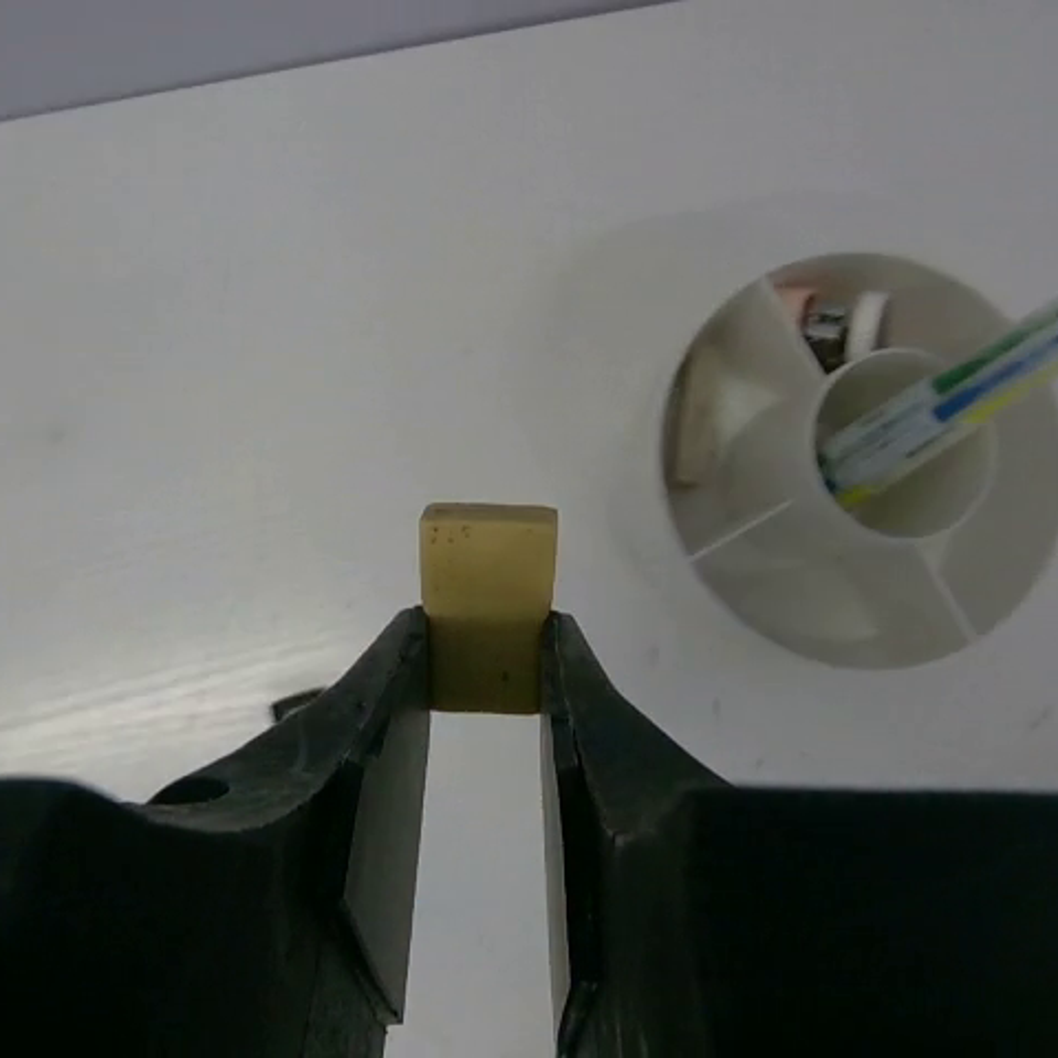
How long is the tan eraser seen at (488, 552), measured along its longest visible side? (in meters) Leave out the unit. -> 0.033
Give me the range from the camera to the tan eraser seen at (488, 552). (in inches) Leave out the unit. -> 5.3
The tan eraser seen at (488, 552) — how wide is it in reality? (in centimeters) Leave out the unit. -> 2.0
